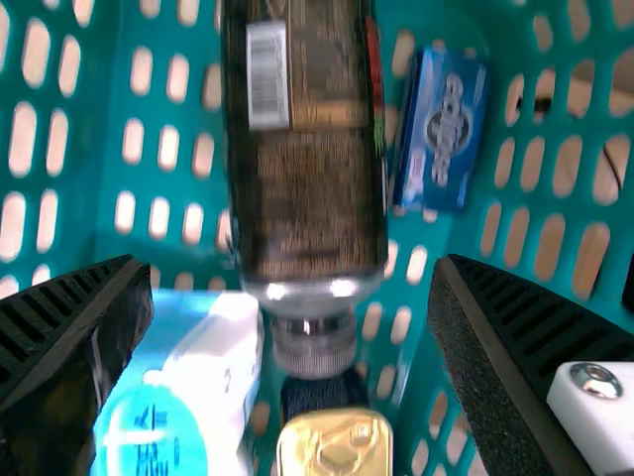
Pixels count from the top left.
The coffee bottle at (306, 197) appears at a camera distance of 5.6 inches.
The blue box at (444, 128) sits 7.3 inches from the camera.
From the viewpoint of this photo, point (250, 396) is 7.0 inches away.
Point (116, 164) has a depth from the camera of 7.8 inches.
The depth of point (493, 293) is 3.8 inches.
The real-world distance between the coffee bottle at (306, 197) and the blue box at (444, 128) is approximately 3.4 inches.
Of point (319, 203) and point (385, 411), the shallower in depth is point (319, 203).
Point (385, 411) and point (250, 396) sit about 4.0 inches from each other.
